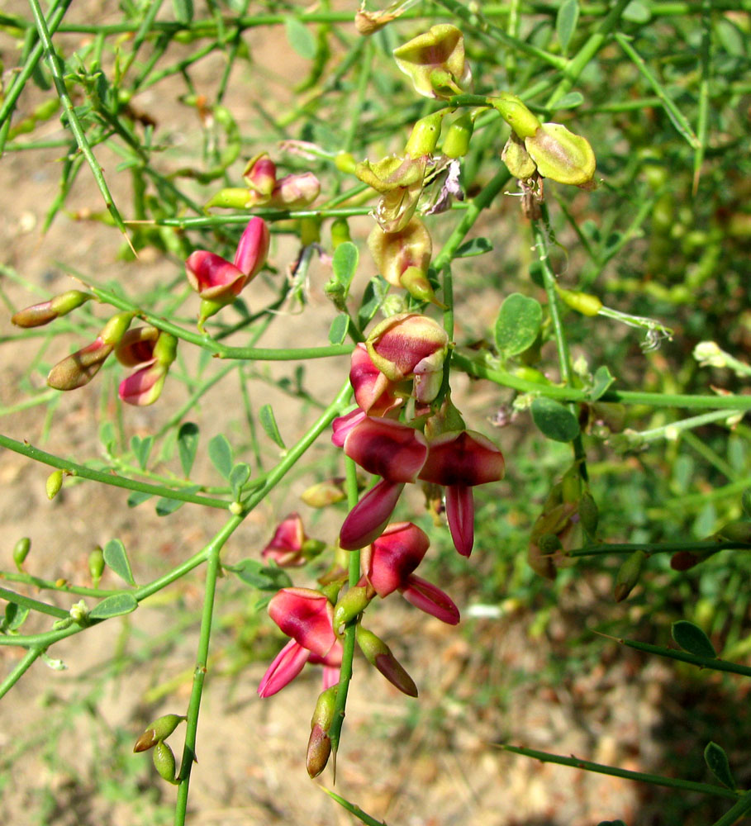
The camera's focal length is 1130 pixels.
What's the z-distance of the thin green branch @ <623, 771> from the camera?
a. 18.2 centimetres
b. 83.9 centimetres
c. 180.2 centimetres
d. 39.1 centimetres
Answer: a. 18.2 centimetres
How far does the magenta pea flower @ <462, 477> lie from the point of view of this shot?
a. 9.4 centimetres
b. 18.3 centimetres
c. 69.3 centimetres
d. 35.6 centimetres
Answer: b. 18.3 centimetres
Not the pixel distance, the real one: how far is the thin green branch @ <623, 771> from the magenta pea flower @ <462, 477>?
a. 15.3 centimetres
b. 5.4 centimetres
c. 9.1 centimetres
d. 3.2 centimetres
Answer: b. 5.4 centimetres
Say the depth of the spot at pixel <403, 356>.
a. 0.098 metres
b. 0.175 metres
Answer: b. 0.175 metres
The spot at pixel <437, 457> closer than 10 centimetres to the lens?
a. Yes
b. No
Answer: b. No
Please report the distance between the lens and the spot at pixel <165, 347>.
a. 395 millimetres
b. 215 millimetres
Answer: b. 215 millimetres
